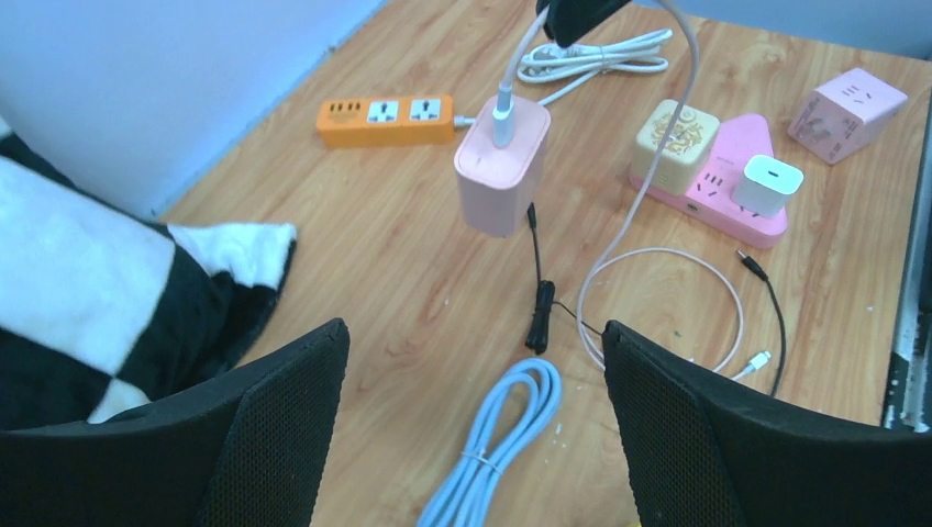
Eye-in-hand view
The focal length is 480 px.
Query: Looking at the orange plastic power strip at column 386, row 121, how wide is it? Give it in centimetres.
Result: Close to 5.6cm.
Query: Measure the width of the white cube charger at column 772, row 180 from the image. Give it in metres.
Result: Looks like 0.039m.
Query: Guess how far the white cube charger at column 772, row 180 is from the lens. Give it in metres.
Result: Roughly 0.390m from the viewpoint.
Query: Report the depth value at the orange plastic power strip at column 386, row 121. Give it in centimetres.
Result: Roughly 53.9cm.
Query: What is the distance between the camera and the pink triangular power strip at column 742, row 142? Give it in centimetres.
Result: The camera is 45.3cm from the pink triangular power strip at column 742, row 142.
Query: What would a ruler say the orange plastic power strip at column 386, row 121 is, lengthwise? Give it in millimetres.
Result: around 158mm
